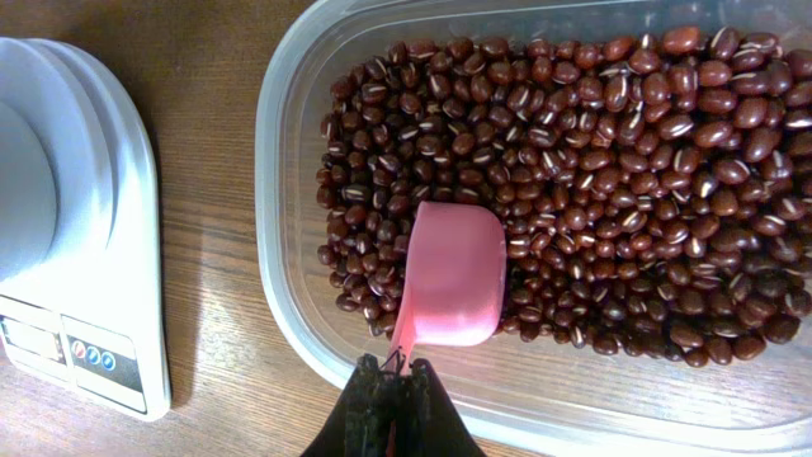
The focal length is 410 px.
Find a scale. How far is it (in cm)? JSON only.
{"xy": [80, 304], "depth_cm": 24.9}
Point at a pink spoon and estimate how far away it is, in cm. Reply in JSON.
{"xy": [454, 262], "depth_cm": 11.5}
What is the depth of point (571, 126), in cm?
11.7
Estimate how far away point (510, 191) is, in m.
0.12
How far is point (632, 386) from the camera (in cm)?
16.1
